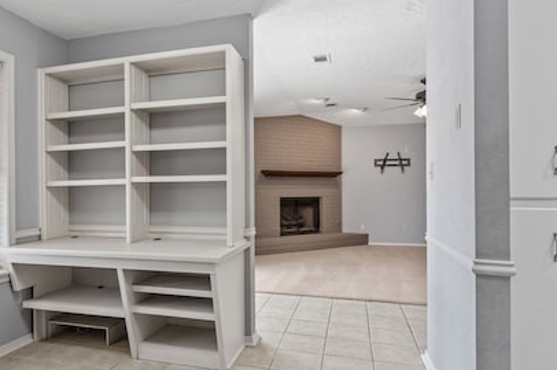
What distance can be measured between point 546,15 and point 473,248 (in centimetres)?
114

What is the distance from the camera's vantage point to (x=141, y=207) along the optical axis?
9.42 ft

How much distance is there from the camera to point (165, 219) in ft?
9.74

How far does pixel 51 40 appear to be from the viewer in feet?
9.70

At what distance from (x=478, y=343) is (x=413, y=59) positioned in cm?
334

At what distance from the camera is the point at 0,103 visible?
8.17 feet

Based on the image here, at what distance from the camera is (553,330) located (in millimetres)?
1923

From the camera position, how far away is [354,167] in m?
8.23

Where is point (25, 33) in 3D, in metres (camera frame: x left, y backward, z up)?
(1.99, -2.69, 1.19)

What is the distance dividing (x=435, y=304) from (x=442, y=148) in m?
0.98

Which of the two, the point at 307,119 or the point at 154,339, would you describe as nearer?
the point at 154,339

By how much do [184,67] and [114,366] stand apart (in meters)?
2.24

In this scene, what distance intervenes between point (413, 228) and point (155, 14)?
671 cm

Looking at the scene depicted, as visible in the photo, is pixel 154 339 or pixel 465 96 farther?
pixel 154 339

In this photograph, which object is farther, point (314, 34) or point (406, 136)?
point (406, 136)

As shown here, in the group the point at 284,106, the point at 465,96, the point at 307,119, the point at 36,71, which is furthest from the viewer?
the point at 307,119

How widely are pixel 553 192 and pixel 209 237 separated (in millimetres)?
2086

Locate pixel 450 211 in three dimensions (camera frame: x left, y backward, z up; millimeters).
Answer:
(-889, -2114, -142)

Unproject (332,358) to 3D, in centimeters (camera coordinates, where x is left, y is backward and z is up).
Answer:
(-36, -270, -122)

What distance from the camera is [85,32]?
300 cm

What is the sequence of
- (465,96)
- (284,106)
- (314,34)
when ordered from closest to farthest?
(465,96)
(314,34)
(284,106)

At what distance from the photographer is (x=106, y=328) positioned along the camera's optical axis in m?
2.70

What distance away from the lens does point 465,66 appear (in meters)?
1.83
